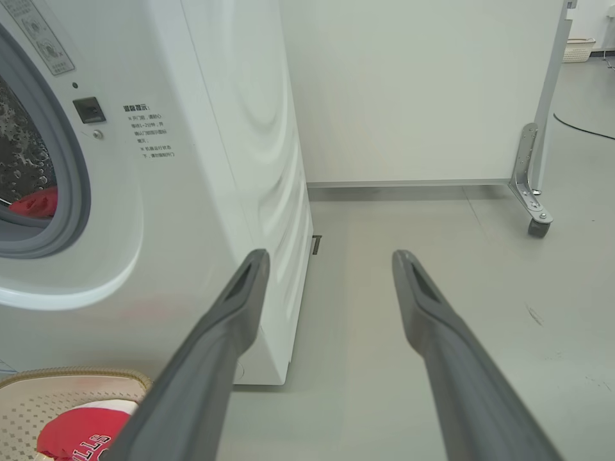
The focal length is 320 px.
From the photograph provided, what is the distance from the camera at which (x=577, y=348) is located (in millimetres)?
493

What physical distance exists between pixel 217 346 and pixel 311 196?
41.60 inches

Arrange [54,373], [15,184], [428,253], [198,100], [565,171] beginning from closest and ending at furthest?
[198,100] < [54,373] < [15,184] < [428,253] < [565,171]

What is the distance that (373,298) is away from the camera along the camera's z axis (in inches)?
26.46

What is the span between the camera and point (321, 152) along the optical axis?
899 mm

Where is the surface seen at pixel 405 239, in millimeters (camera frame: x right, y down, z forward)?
(263, 24, 824)

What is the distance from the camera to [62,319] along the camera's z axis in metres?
0.438

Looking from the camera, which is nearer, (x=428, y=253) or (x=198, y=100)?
(x=198, y=100)

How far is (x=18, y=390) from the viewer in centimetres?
43.9

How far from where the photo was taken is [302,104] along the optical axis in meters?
0.838

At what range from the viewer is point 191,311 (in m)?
0.401

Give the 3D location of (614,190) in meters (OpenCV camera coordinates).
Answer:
(0.910, -0.122, 0.870)

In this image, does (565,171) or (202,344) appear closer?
(202,344)

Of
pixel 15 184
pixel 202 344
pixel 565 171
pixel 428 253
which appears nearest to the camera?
pixel 202 344

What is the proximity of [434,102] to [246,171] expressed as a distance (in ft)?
1.981

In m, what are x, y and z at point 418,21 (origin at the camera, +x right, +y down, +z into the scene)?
(0.246, -0.462, 0.705)

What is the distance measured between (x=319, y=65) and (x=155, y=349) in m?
0.713

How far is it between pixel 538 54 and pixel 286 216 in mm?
690

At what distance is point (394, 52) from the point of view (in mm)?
743

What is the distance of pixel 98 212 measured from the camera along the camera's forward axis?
1.151ft

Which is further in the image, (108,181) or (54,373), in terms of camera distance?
(54,373)

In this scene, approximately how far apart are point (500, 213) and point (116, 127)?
3.006 ft

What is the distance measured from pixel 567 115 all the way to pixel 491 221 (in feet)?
3.533
